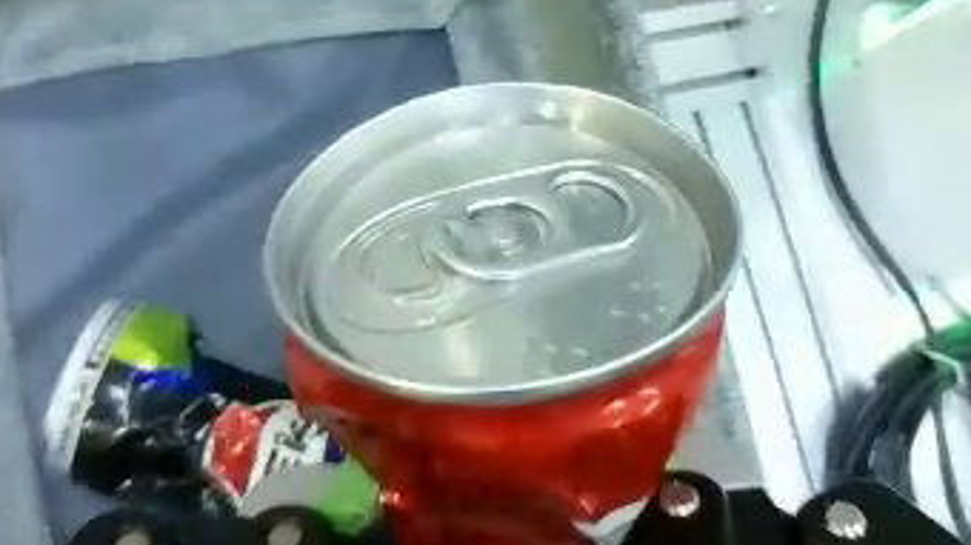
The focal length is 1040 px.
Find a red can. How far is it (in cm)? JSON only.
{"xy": [506, 263], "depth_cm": 11.4}
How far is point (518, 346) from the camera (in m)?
0.105
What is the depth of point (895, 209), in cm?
50.4
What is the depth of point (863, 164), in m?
0.513
